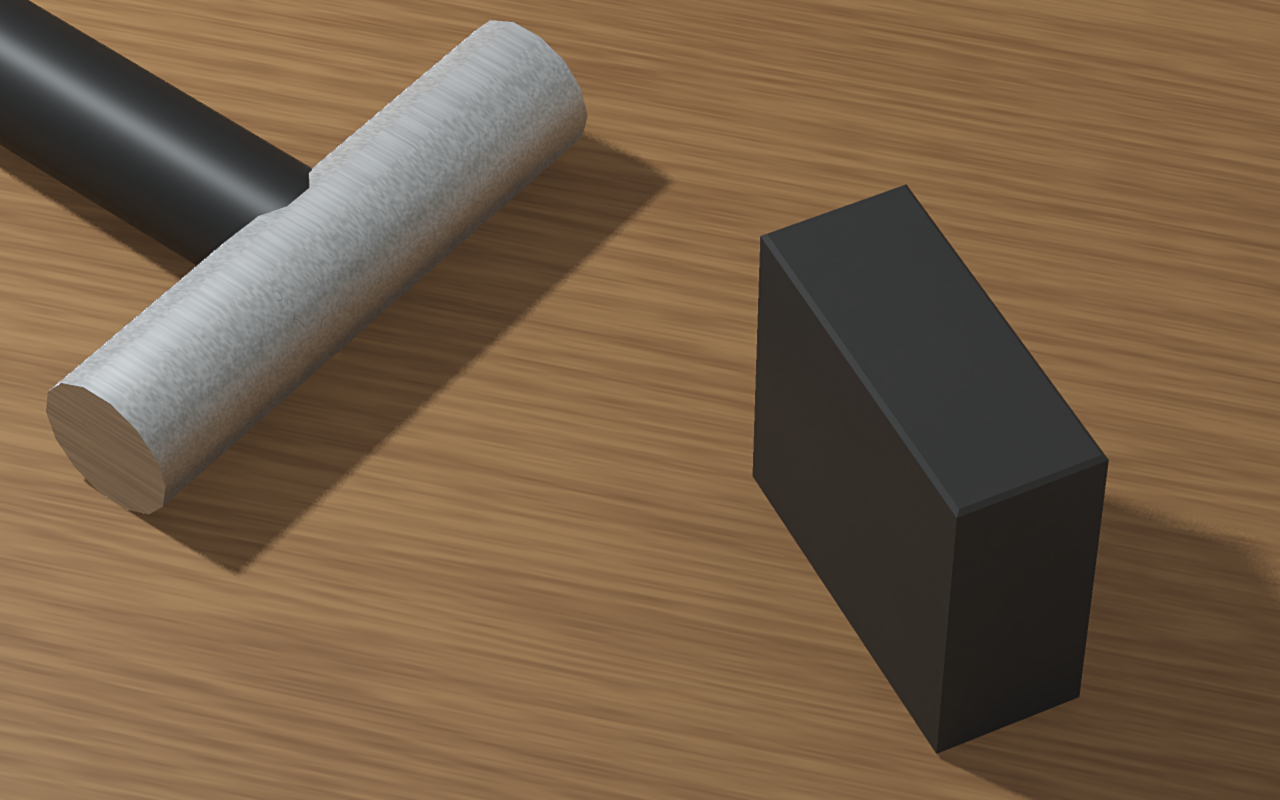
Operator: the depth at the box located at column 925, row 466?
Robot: 67.1 centimeters.
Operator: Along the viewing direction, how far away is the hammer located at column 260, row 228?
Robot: 75.1 centimeters.
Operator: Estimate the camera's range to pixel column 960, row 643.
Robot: 69.0 centimeters.
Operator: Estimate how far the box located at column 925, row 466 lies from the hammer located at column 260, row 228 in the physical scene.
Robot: 13.9 centimeters.
